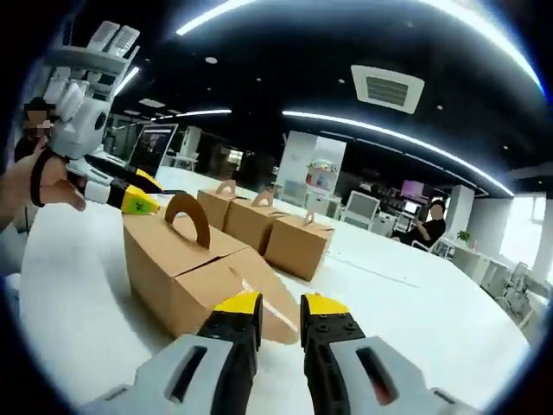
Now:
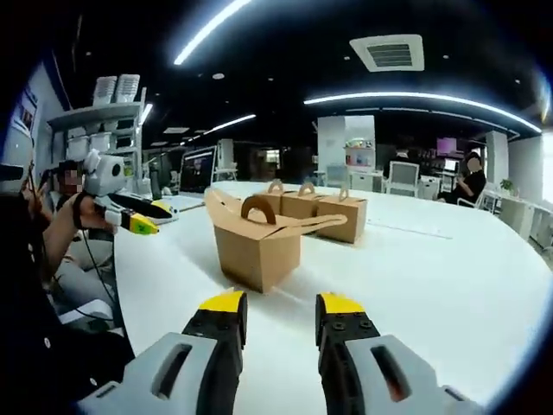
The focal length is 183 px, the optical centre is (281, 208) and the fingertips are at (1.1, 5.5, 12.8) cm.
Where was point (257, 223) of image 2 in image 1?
[183, 239]
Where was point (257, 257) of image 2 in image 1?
[169, 299]
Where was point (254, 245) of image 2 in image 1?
[166, 281]
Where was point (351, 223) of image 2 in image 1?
[312, 257]
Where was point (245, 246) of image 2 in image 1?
[157, 279]
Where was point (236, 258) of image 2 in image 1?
[145, 288]
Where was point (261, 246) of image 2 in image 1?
[176, 289]
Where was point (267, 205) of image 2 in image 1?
[201, 213]
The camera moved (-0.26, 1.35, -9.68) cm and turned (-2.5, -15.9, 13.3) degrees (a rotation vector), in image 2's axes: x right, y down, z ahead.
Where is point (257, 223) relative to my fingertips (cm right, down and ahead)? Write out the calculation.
Match in image 1: (183, 239)
Lens distortion: too large to triangulate
Depth by eye: about 25.5 cm
Right of the camera = (x - centre x) * depth / focal length = (257 - 281) * 25.5 / 183 = -3.3 cm
Down from the camera = (y - centre y) * depth / focal length = (223 - 208) * 25.5 / 183 = 2.1 cm
Offset = (right, down, depth) - fingertips = (-3.3, 2.1, 25.5) - (1.1, 5.5, 12.8) = (-4.4, -3.4, 12.7) cm
If I closed now, would that point be between the fingertips? no
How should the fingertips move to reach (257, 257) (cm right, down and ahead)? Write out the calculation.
Match in image 1: (169, 299)
Lens distortion: too large to triangulate
Depth by eye: about 20.9 cm
Right of the camera: about -2.7 cm
Down from the camera: about 5.8 cm
Offset = (right, down, depth) - fingertips = (-2.7, 5.8, 20.9) - (1.1, 5.5, 12.8) = (-3.8, 0.3, 8.1) cm
If I closed now, would that point be between the fingertips? no
